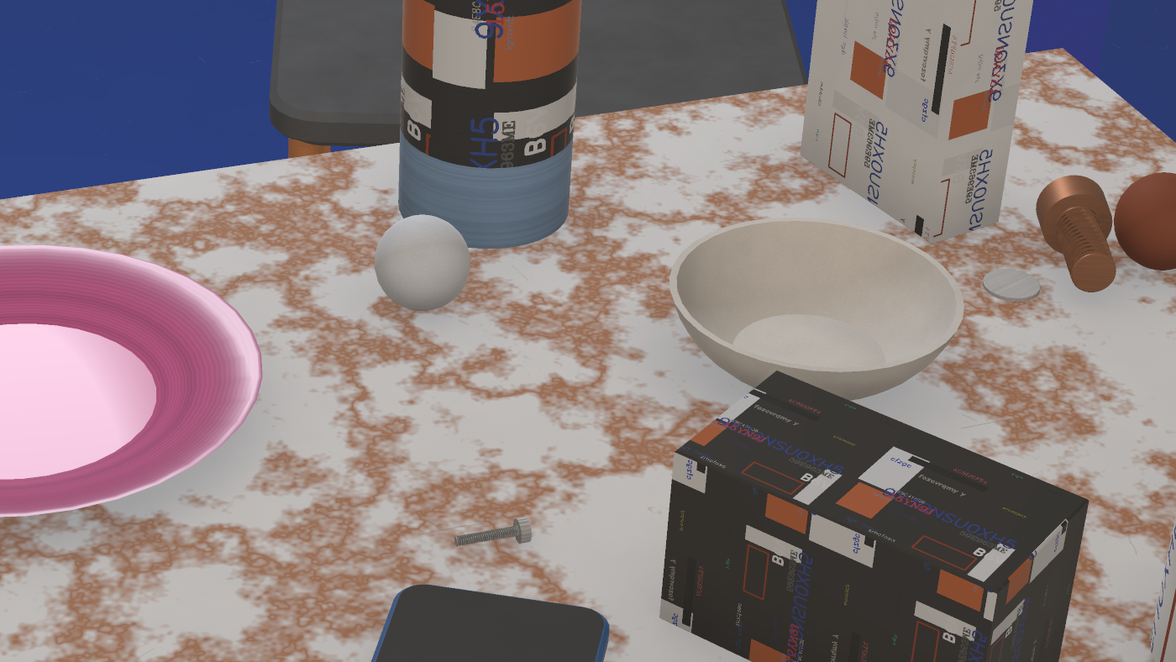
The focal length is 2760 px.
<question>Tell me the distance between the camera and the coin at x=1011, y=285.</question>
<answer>roughly 46.9 inches</answer>
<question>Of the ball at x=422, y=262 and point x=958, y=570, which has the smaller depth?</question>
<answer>point x=958, y=570</answer>
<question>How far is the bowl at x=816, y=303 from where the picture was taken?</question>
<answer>roughly 45.7 inches</answer>
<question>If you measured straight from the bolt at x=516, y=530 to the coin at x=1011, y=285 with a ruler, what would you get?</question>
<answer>roughly 11.4 inches</answer>
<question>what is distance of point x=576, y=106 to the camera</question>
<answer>roughly 86.6 inches</answer>
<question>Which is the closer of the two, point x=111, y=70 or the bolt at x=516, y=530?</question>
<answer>the bolt at x=516, y=530</answer>
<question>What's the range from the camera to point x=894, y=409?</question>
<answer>roughly 43.6 inches</answer>
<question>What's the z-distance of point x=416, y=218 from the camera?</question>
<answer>roughly 44.8 inches</answer>
